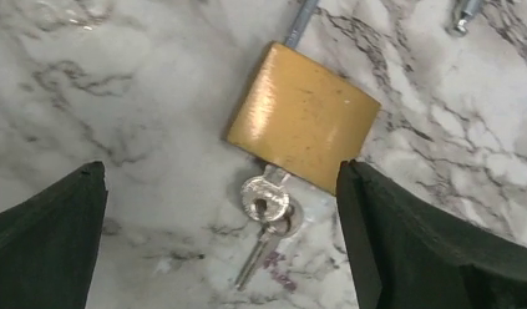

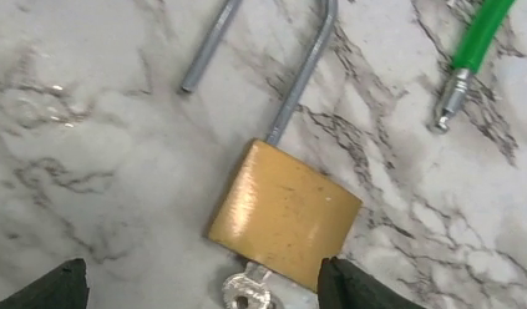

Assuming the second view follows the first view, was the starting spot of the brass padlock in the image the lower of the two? no
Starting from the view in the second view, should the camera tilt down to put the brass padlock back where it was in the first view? yes
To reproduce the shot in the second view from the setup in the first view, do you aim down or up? up
